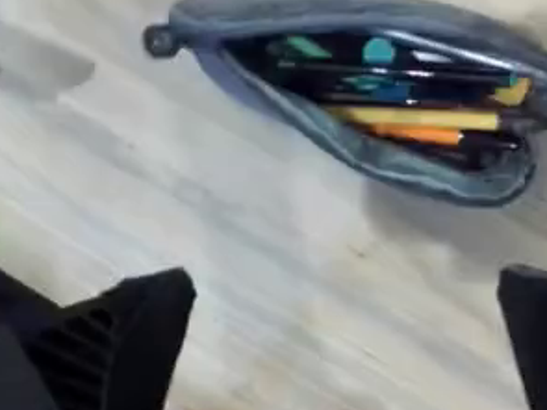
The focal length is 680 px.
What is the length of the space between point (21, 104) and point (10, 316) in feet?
0.546

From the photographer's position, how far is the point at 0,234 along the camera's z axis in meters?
0.557

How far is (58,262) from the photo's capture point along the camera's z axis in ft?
1.791

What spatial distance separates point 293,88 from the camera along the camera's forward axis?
0.419 metres

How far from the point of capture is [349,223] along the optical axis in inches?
18.32

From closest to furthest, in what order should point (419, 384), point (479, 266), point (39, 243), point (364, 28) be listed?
point (364, 28)
point (479, 266)
point (419, 384)
point (39, 243)

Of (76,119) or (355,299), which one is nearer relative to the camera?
(355,299)

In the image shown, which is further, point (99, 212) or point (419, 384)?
point (99, 212)

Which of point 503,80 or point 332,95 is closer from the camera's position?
point 503,80

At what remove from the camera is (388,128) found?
1.330 ft

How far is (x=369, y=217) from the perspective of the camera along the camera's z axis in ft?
1.509

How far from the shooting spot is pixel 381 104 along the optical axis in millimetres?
405

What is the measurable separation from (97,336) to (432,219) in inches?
12.81

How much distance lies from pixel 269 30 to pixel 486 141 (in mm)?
138

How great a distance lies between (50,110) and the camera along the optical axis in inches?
20.43

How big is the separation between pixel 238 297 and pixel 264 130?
126 millimetres

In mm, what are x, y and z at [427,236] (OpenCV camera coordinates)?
(104, 21, 450)

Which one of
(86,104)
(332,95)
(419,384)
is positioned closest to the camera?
(332,95)

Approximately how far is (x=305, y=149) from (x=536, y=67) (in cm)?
17.5

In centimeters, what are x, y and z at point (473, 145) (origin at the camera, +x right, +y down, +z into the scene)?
(11.7, -3.5, 38.7)

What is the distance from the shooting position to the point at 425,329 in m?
0.464

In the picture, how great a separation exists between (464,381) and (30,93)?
0.377m

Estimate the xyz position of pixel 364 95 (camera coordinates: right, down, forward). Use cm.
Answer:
(5.5, -6.6, 40.7)
